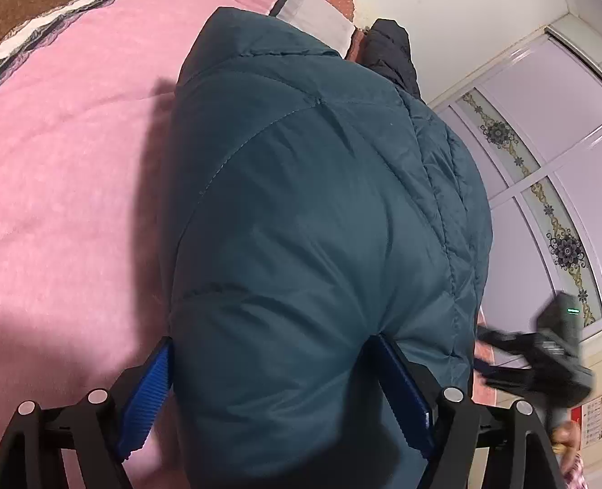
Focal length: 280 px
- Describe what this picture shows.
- A dark teal quilted item lies on pink fabric in front of a two-jawed gripper, with pale panels with floral decoration off to the right.
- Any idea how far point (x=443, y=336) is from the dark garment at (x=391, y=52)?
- 110.4 centimetres
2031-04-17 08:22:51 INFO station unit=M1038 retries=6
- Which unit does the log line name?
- The log line names unit M1038.
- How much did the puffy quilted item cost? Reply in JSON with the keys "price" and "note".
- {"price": null, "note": "The photo can't show what it cost."}
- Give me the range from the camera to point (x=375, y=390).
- 9.2 centimetres
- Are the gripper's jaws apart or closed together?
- Apart
